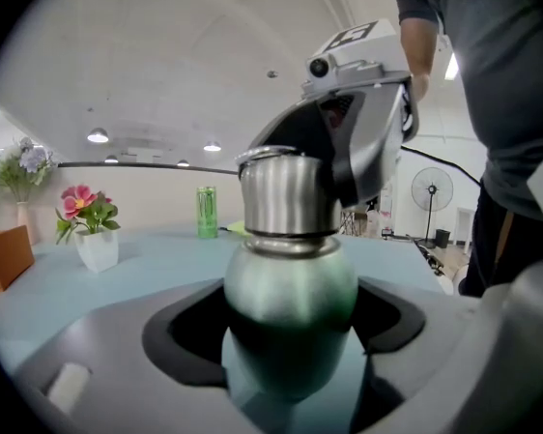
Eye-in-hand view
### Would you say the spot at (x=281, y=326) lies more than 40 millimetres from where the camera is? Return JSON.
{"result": true}

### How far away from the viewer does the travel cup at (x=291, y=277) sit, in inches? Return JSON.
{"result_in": 2.7}

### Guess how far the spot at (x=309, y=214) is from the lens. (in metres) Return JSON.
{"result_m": 0.068}

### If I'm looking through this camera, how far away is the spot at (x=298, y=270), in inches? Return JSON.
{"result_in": 2.7}

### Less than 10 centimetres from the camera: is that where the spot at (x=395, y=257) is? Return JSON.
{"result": false}

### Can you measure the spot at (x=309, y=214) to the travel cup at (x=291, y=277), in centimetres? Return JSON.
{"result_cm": 3.2}

